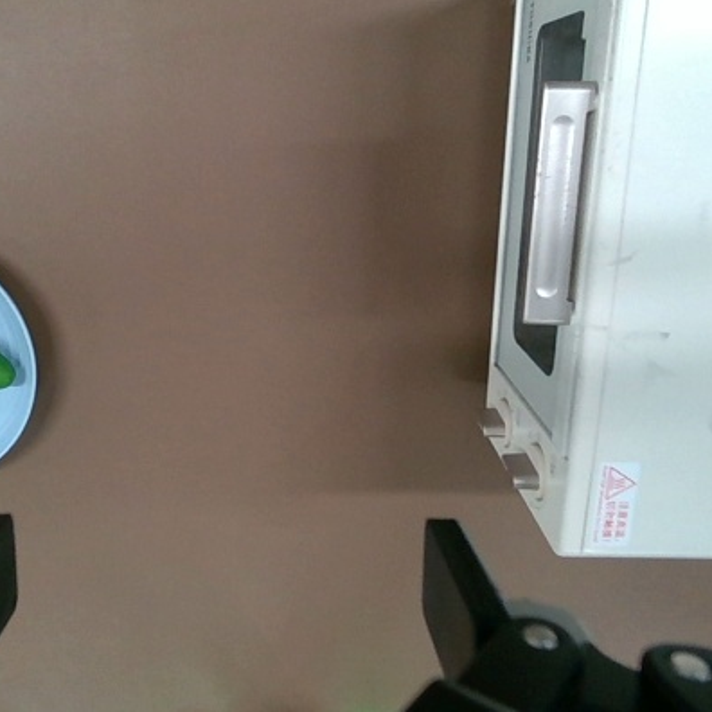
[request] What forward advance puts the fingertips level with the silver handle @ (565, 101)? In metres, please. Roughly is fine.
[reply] 0.23 metres or so.
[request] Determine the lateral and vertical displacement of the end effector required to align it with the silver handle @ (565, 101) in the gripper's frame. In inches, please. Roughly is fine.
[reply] Move the gripper 6 inches right and 5 inches up.
